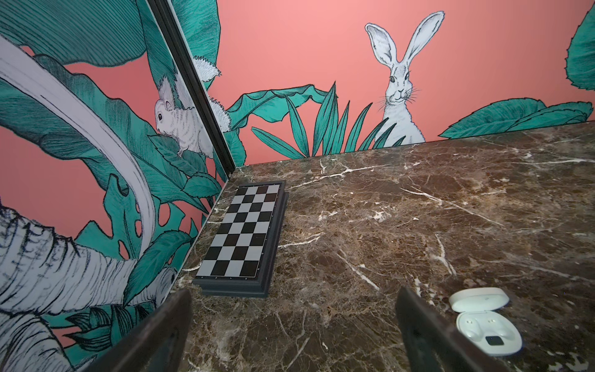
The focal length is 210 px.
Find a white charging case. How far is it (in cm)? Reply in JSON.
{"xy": [488, 329], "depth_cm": 24.2}
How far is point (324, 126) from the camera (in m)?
0.621
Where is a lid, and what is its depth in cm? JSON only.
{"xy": [476, 298], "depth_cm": 24.3}
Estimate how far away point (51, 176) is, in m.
0.279
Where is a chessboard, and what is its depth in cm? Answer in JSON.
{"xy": [234, 273], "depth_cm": 34.9}
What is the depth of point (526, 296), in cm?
27.4
